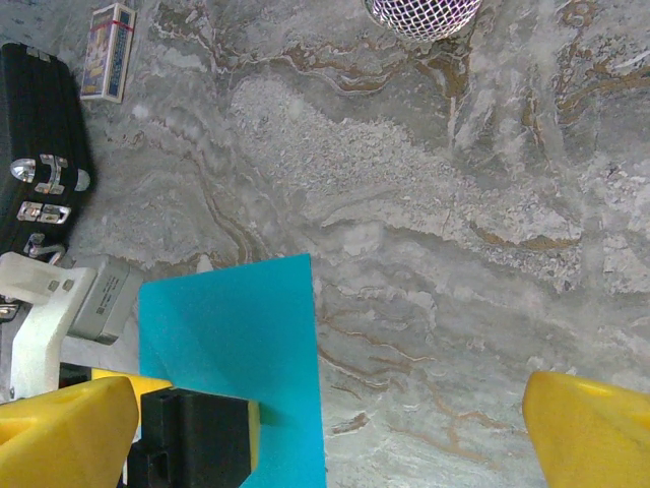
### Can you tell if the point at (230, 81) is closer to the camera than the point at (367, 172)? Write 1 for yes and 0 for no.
0

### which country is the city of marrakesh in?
marrakesh is in morocco.

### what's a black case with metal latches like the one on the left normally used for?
storing and carrying things

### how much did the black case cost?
i can't tell the price of the case from a photo.

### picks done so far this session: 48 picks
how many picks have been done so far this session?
48 picks have been done so far this session.

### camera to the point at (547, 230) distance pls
14.8 cm

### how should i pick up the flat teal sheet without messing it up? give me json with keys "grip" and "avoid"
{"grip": "pinch it gently near one edge and lift slowly", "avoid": "squeezing hard or bending it"}

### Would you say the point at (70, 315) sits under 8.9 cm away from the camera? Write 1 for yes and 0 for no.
0

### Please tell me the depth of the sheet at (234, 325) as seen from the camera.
25.7 cm

